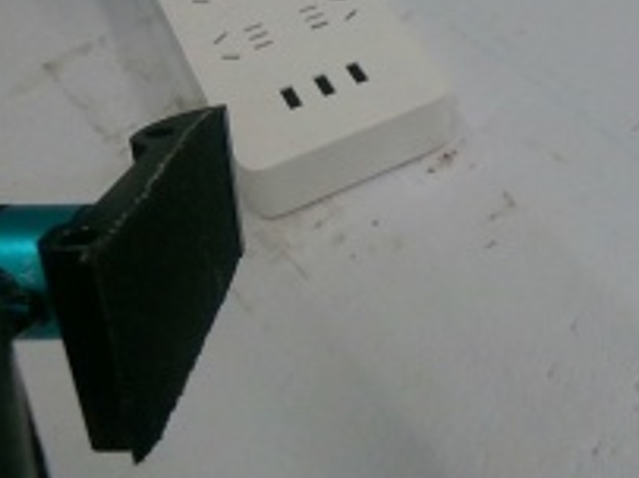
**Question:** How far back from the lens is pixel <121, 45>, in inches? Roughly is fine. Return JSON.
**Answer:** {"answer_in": 13}

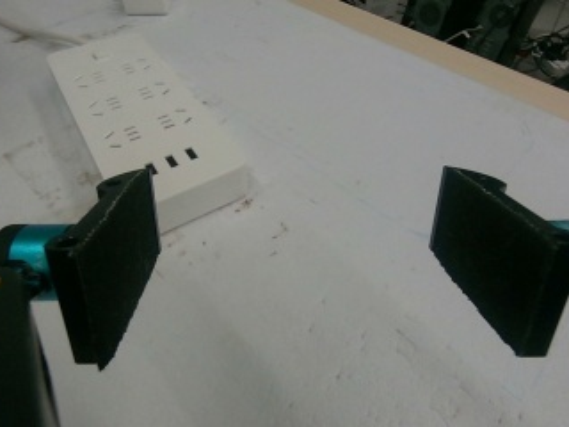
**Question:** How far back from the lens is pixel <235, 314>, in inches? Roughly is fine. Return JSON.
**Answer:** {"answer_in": 8}

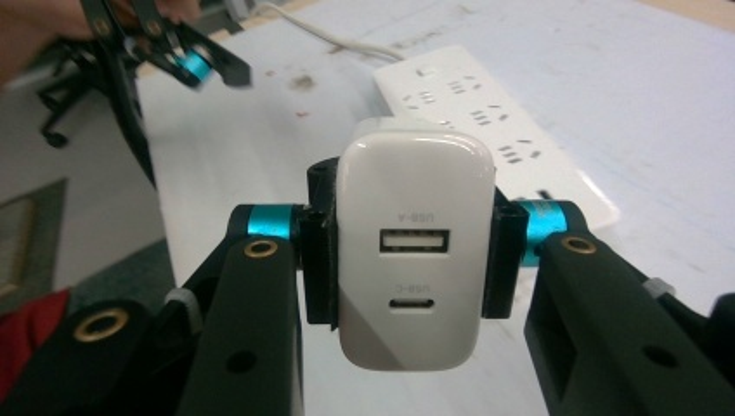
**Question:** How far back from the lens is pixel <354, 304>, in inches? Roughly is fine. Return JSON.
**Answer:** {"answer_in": 4}

